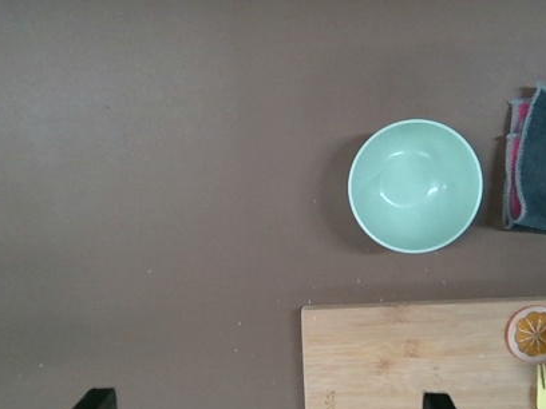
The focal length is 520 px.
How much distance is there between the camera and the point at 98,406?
139 mm

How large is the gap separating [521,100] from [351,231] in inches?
8.17

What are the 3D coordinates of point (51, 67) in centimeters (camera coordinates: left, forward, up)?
(21.6, 52.3, 13.4)

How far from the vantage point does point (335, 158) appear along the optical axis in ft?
1.673

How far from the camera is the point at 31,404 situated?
56.4 cm

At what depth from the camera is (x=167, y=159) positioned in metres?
0.524

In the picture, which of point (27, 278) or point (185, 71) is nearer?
point (185, 71)

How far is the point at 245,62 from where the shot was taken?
507 millimetres

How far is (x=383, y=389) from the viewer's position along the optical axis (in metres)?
0.518

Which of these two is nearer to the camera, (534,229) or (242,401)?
(534,229)

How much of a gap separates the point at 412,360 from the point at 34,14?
1.659 feet

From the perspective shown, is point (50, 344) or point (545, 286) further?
point (50, 344)

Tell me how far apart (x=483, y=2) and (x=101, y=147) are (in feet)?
1.306

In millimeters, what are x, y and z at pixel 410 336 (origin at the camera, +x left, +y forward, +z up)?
(-138, 510, -133)

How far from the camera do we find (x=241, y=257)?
1.734 feet

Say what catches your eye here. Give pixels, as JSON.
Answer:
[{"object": "wooden cutting board", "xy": [412, 406]}]

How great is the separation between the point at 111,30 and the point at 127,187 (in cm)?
15.3

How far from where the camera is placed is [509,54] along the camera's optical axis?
485mm
